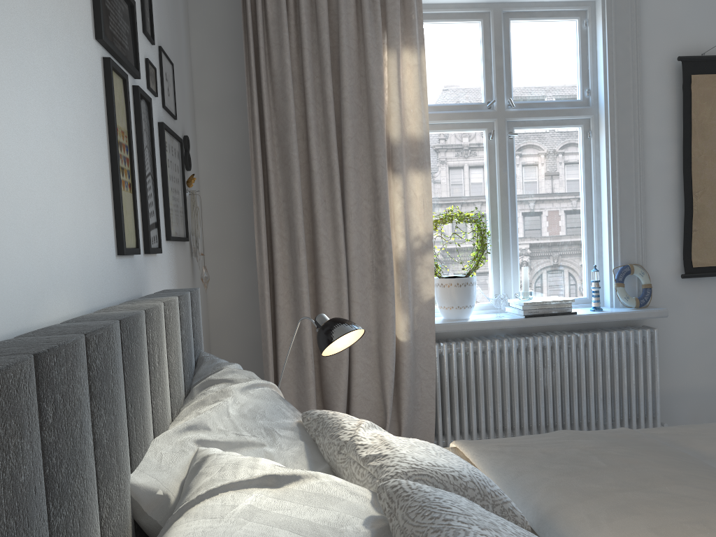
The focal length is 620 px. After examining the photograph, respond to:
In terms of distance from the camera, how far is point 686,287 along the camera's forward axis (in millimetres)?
3271

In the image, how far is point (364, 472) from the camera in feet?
4.15

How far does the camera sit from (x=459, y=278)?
3.04 metres

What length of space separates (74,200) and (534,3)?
8.91 ft

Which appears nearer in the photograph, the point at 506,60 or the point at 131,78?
the point at 131,78

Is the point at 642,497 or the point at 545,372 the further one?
the point at 545,372

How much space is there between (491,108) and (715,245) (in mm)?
1377

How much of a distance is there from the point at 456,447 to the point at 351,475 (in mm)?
640

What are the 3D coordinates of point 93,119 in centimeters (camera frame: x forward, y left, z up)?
(147, 63, 38)

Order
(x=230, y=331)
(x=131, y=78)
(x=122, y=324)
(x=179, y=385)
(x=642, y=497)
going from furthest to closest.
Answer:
1. (x=230, y=331)
2. (x=131, y=78)
3. (x=179, y=385)
4. (x=642, y=497)
5. (x=122, y=324)

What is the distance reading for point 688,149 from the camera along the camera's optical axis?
3192mm

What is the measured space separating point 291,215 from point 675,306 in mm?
2078

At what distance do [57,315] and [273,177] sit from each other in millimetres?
1700

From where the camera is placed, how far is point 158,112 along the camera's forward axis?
7.17ft

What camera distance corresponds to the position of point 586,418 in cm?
316

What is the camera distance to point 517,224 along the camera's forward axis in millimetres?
3274

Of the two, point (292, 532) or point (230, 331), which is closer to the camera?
point (292, 532)

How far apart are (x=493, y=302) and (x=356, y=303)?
0.85 meters

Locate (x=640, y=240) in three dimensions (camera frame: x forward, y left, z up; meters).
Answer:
(3.21, -1.46, 0.21)

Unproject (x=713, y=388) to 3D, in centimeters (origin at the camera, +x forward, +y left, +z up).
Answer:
(332, -190, -58)

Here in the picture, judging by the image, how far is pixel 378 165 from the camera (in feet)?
9.19

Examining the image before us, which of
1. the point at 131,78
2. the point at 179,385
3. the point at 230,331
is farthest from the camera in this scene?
the point at 230,331

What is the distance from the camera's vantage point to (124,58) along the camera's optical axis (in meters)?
1.70
